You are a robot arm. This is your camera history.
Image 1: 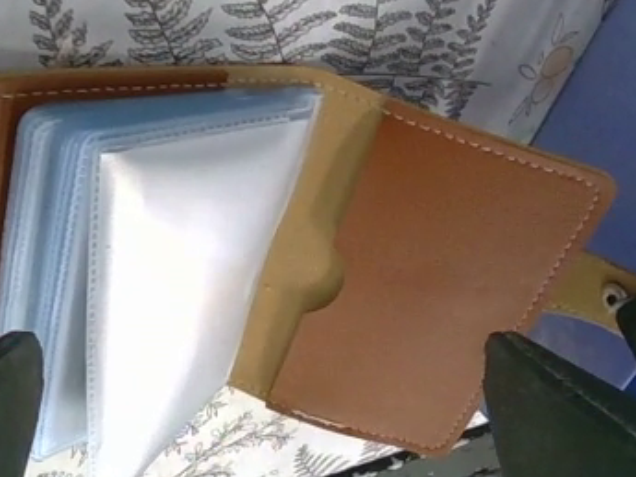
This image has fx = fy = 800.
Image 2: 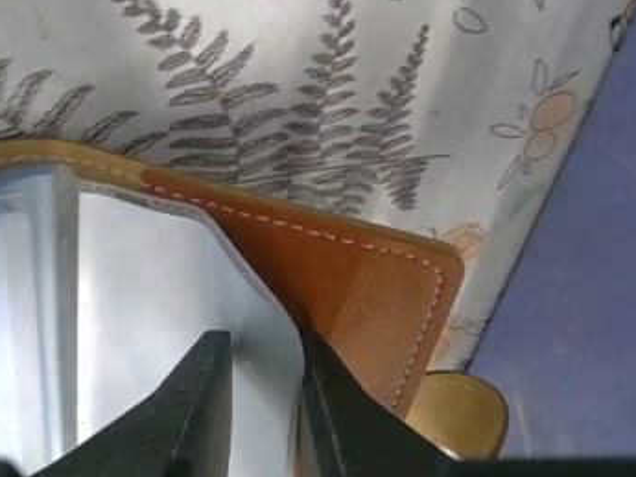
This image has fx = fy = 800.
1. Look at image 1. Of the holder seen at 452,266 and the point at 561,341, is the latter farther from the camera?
Yes.
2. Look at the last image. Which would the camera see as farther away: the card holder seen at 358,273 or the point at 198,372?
card holder seen at 358,273
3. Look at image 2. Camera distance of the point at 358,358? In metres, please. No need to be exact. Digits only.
0.15
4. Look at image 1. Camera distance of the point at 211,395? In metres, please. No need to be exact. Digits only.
0.22
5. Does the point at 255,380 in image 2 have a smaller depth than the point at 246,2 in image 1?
Yes.
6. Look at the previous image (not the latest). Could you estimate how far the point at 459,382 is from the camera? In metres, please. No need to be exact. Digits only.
0.22
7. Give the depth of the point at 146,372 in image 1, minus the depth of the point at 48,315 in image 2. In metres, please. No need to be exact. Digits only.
0.04
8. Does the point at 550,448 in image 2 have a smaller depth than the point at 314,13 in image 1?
No.
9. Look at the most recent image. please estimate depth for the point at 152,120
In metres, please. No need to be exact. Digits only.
0.15
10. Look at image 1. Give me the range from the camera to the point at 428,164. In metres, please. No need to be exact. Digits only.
0.19
